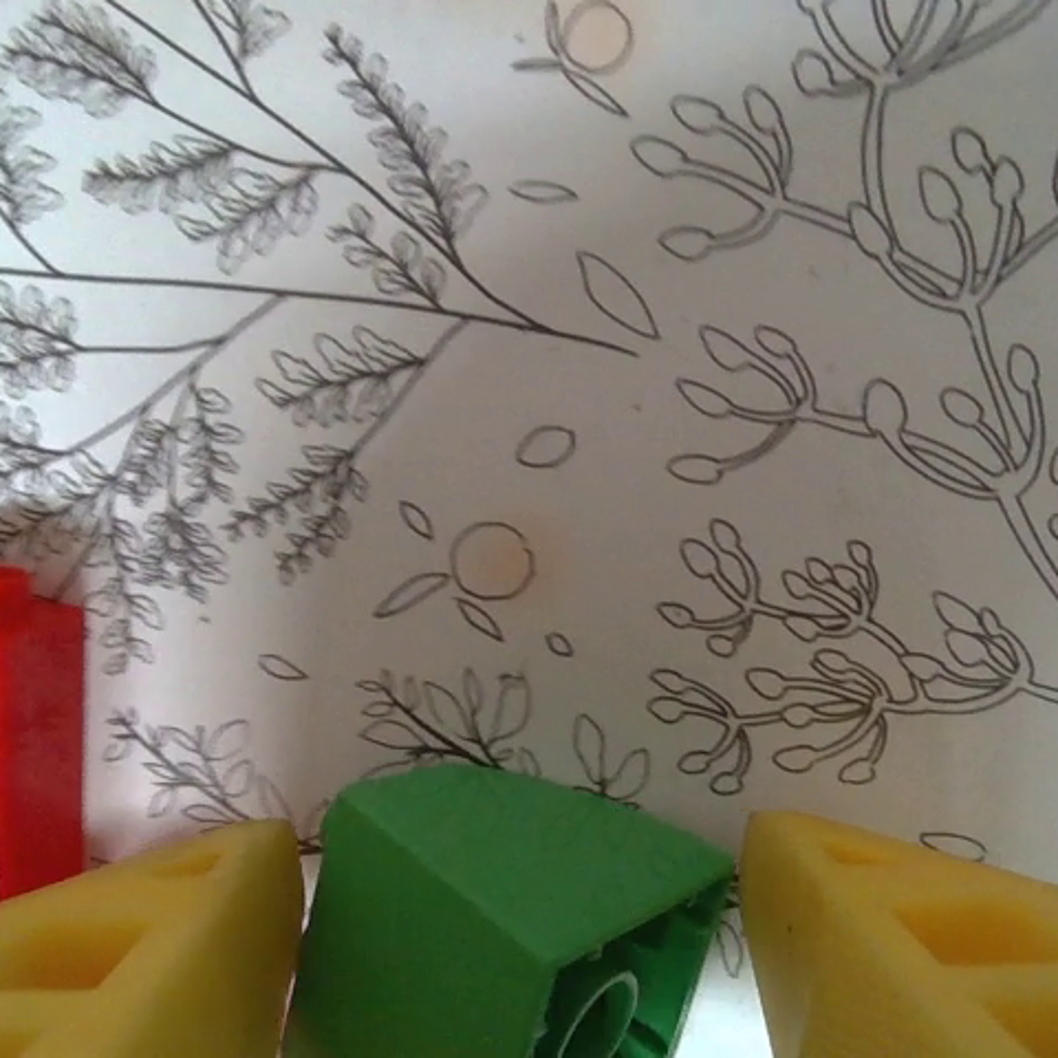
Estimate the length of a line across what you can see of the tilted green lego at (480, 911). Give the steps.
Real size ≈ 4.3 cm
Edges: (311, 911), (724, 911)
Size in pixels = 724 − 311 = 413 px
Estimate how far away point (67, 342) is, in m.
0.097
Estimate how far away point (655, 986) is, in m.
0.092
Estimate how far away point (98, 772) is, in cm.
10.4
